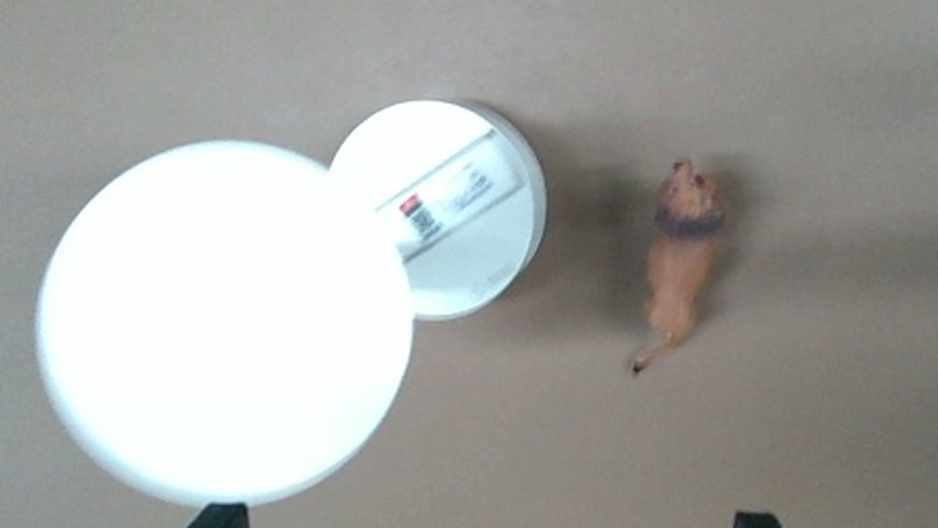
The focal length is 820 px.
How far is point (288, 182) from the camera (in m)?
0.258
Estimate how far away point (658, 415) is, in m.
0.476
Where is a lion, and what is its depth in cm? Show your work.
Location: (681, 262)
Endpoints: (648, 264), (708, 275)
Size in pixels = √((708 - 648)² + (275 - 264)²) = 61 px
Physical size ≈ 3.0 cm
Depth = focal length · physical size / size in pixels = 820 · 3.0 / 61 = 40.3 cm
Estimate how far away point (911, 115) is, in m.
0.419
